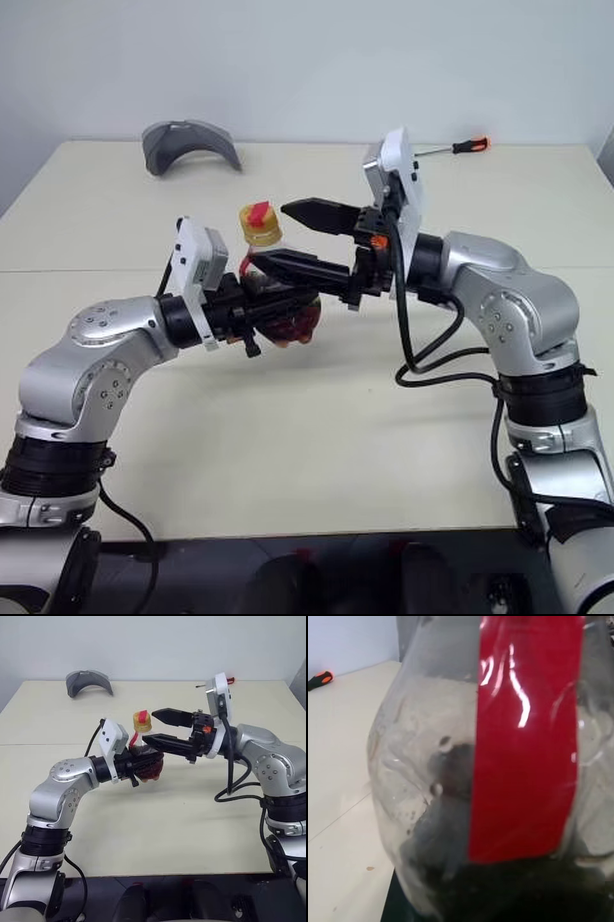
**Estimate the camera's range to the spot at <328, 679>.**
about 62.4cm

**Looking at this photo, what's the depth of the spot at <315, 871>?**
about 22.2cm

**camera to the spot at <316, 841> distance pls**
about 24.6cm

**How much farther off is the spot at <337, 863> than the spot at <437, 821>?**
about 7.5cm

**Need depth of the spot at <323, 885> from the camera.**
about 21.3cm

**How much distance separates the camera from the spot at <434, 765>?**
about 18.1cm

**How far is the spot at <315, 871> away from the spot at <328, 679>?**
about 54.7cm

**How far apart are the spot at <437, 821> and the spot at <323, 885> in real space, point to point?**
about 13.6cm

